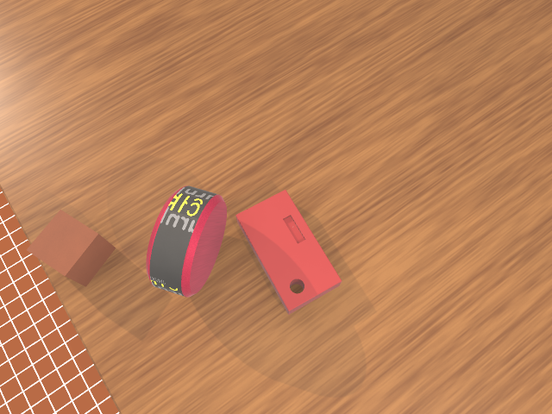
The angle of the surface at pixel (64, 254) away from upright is 90°.
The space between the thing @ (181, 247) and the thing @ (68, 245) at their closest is 5.6 centimetres.
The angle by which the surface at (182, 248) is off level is 23°.
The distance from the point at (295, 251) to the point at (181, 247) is 10.4 centimetres.
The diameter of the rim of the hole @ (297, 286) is 1.2 centimetres.
